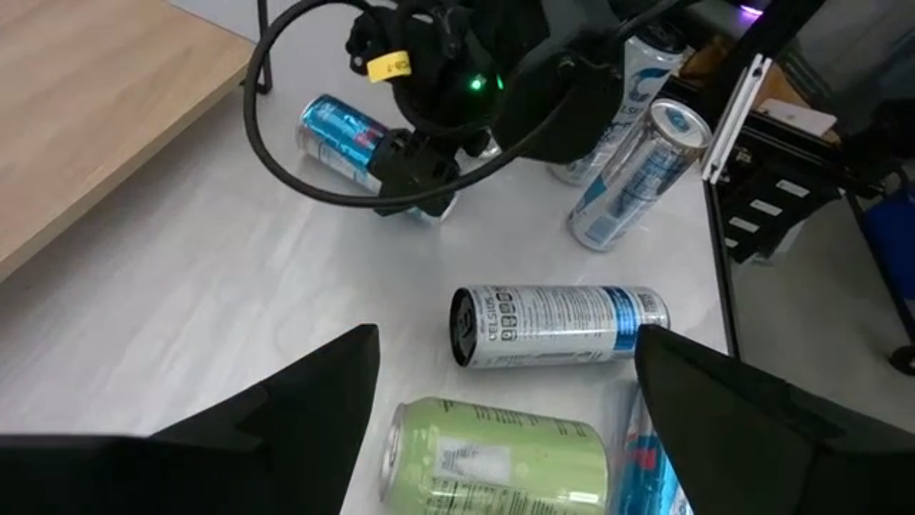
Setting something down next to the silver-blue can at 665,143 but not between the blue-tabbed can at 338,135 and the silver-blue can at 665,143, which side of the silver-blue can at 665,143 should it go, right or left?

right

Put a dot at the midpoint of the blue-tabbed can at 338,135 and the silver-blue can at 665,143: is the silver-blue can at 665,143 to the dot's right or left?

right

